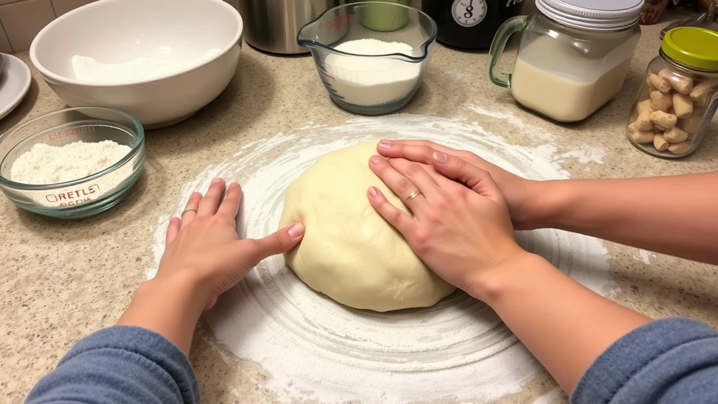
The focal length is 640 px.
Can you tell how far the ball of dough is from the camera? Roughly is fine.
around 28 inches
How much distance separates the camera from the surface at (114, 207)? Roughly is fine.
around 33 inches
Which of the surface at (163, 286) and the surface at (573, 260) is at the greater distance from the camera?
the surface at (573, 260)
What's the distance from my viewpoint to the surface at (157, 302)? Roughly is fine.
around 25 inches
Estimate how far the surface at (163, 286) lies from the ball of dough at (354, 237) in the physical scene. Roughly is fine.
around 8 inches
